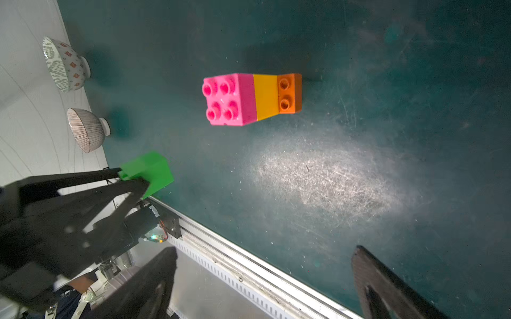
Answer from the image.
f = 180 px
<question>What's the spacing between the jaw tips and the pink brick at (227, 91) in millimetres? Answer in JSON.</question>
<answer>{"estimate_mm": 101}</answer>
<question>Looking through the wrist camera, do I go up or down to face the yellow brick at (265, 82) head-on? Answer in JSON.</question>
<answer>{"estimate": "up"}</answer>
<question>The yellow brick at (265, 82): still ahead of the fingertips after they advance 44 millimeters in the direction they face? Answer in JSON.</question>
<answer>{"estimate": true}</answer>
<question>L/R offset to the yellow brick at (265, 82) from the tips in millimetres? Answer in JSON. Count right as positive.</question>
<answer>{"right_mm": 4}</answer>
<question>I'm trying to aim at the orange brick at (288, 81) — tell me the sideways and up/down shift. (Unit: millimetres) Answer in JSON. Count right and down as positive.</question>
<answer>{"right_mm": 25, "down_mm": -73}</answer>
<question>How far forward until the jaws are level with the orange brick at (288, 81) in millimetres? Answer in JSON.</question>
<answer>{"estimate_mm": 104}</answer>
